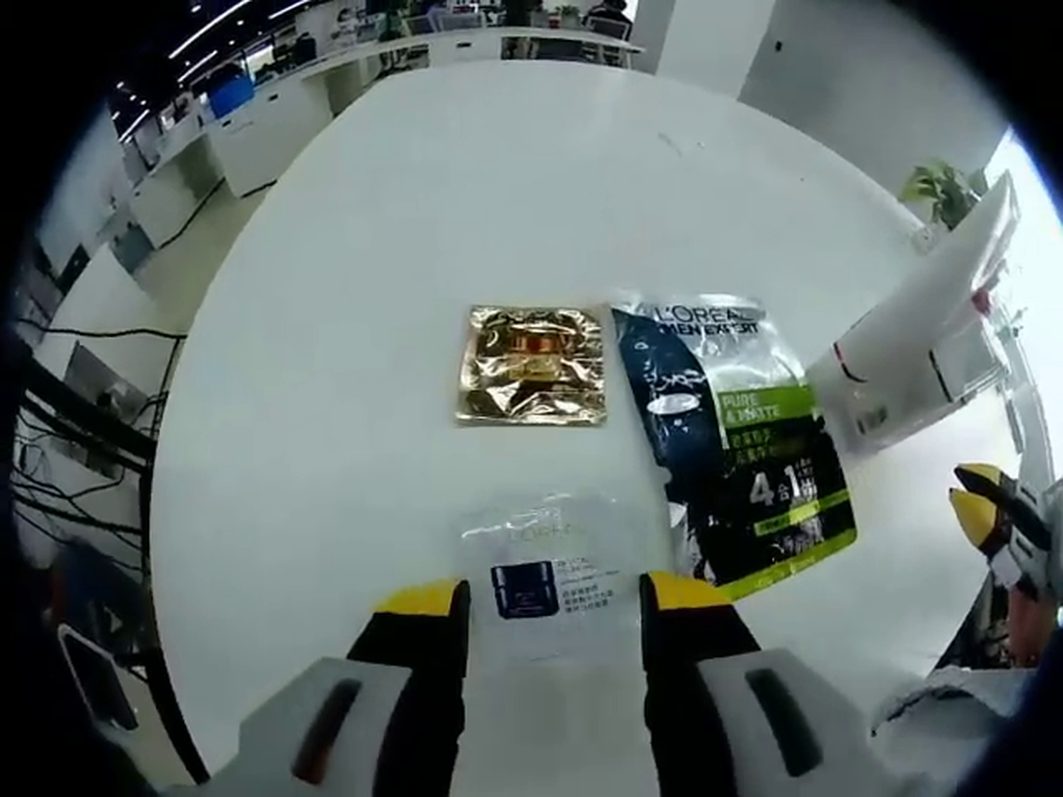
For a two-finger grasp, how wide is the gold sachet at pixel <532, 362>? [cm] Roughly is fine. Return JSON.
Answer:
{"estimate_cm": 7}
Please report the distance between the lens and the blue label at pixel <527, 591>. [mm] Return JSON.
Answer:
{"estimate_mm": 121}
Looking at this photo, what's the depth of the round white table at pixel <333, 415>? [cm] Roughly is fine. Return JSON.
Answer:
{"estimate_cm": 14}
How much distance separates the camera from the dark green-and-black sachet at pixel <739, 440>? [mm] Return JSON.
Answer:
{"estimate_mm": 146}
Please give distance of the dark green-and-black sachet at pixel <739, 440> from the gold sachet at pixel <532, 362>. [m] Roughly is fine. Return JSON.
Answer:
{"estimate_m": 0.10}
